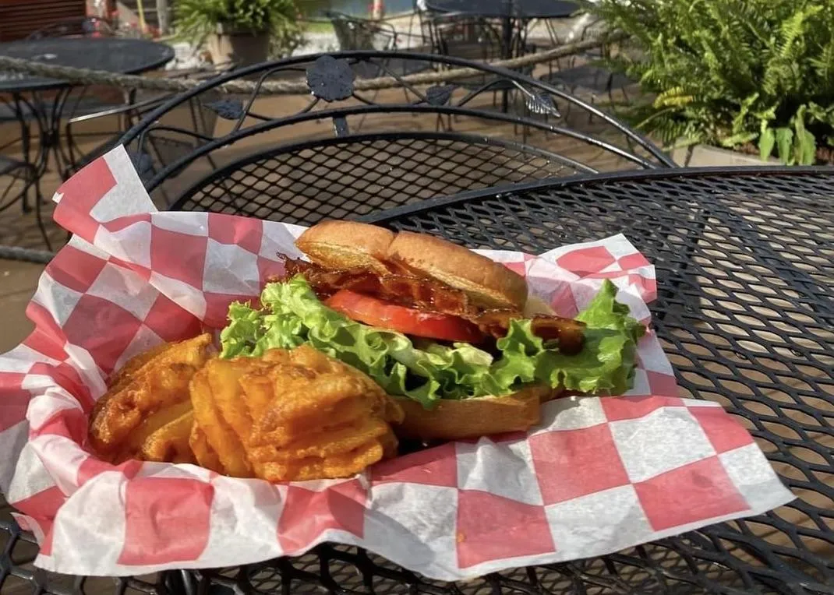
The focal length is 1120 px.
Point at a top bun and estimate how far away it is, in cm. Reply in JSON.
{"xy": [414, 259], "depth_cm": 53.3}
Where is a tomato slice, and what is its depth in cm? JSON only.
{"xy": [402, 318], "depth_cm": 51.8}
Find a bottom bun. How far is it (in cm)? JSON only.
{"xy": [473, 416], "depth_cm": 49.5}
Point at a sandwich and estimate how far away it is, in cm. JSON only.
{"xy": [437, 331], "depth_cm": 51.6}
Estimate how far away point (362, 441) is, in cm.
45.8
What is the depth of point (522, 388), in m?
0.502
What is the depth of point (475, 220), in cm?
70.2
